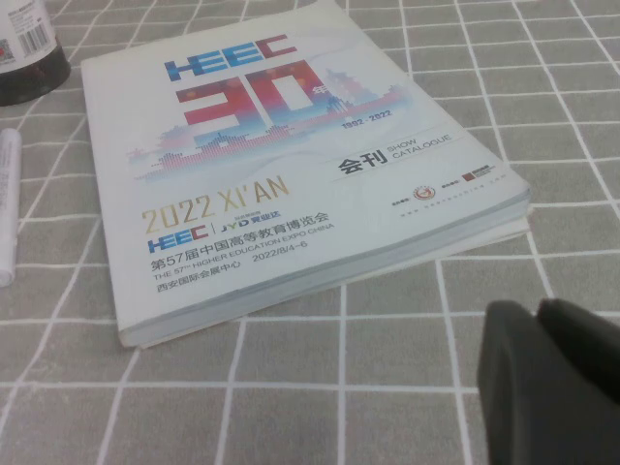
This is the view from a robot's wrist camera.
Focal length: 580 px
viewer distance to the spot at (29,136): 428 mm
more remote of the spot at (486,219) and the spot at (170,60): the spot at (170,60)
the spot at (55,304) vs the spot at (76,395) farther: the spot at (55,304)
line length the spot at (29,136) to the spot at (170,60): 118 mm
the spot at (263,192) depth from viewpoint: 327 mm
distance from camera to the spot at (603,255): 294 mm
